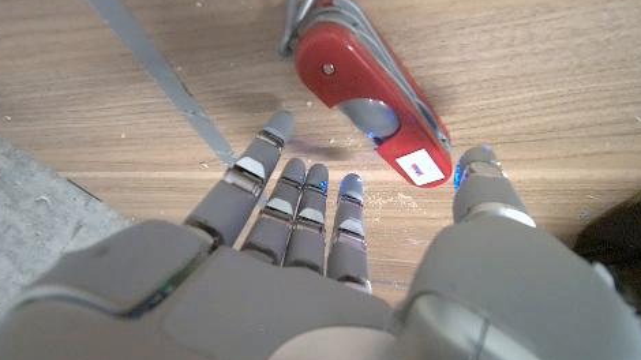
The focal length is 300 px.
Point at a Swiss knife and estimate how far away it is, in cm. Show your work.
Location: (370, 97)
Opposite edges: (315, 96), (392, 51)
Size in the image = sqrt((392 - 315)^2 + (96 - 51)^2) = 89 px
Physical size ≈ 4.0 cm
Distance = focal length * physical size / size in the image = 300 * 4.0 / 89 = 13.5 cm
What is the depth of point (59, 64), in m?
0.188
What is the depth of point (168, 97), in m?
0.198
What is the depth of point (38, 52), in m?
0.183
